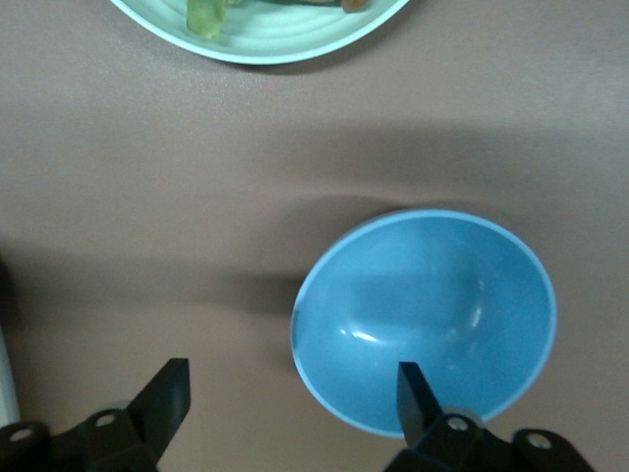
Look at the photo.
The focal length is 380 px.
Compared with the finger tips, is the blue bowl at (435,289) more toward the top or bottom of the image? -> The blue bowl at (435,289) is nearer the top of the image than the finger tips.
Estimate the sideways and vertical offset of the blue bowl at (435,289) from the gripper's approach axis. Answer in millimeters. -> In the tool frame, pointing the fingers straight at the blue bowl at (435,289) calls for a shift of 85 mm right and 24 mm up.
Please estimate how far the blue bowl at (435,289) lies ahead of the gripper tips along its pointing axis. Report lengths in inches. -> About 3.1 in, forward only.
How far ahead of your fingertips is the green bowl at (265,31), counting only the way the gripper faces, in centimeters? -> 4.3 cm ahead.
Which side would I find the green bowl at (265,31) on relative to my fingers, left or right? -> Going by the photo, left.
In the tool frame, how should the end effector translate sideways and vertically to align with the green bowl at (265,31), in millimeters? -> It's 16 mm left and 165 mm up in the gripper's frame.
